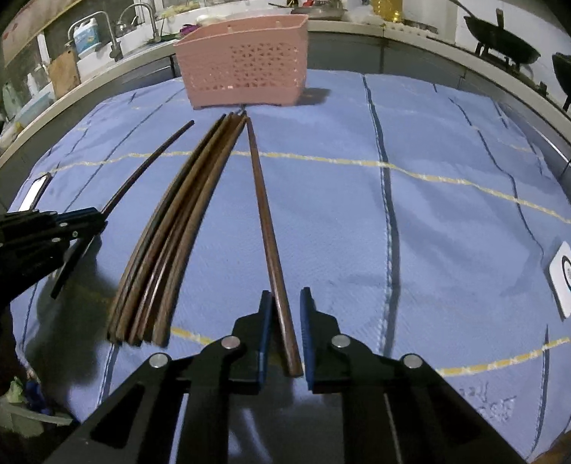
[INFO] lens-to-spot at (275, 328) distance: 11.5cm
[INFO] the separate brown chopstick seen at (266, 225) distance to camera: 15.4cm
[INFO] closer: the spot at (241, 401) or the spot at (358, 302): the spot at (241, 401)
[INFO] the spot at (367, 329) distance from viewpoint: 11.2cm
[INFO] estimated depth of the spot at (310, 250): 14.2cm
